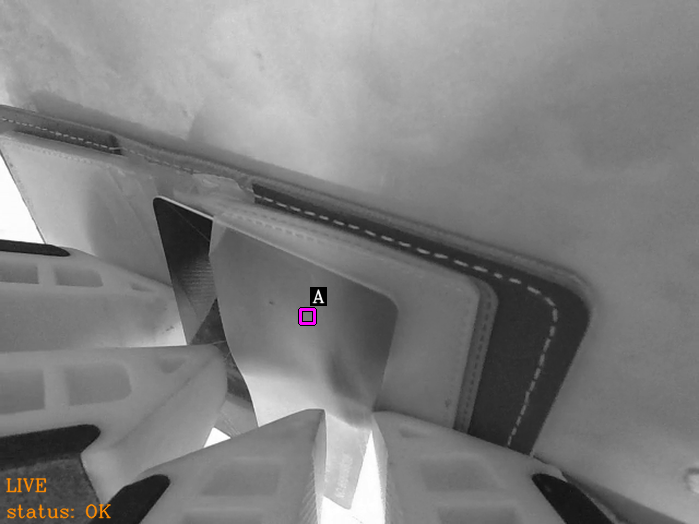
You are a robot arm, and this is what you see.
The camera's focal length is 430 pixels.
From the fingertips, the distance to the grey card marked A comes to 2.9 centimeters.
